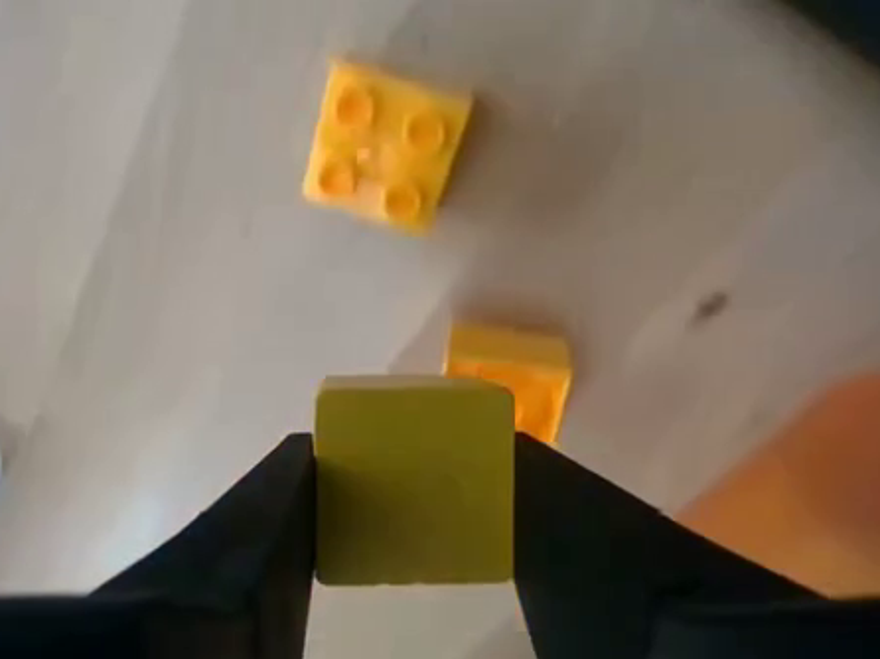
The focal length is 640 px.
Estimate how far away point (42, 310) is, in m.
0.21
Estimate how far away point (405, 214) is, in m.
0.15
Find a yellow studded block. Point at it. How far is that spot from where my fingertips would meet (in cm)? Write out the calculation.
Where the fingertips would meet: at (421, 465), depth ≈ 10.9 cm
Yellow studded block: at (389, 121), depth ≈ 14.4 cm
Forward = object depth - fingertip depth = 14.4 - 10.9 = 3.5 cm
Right of the fingertips ≈ -0.4 cm
Down from the fingertips ≈ -7.2 cm
Total distance = sqrt(forward^2 + right^2 + down^2) = sqrt(3.5^2 + (-0.4)^2 + (-7.2)^2) = 8.0 cm
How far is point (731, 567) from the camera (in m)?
0.06
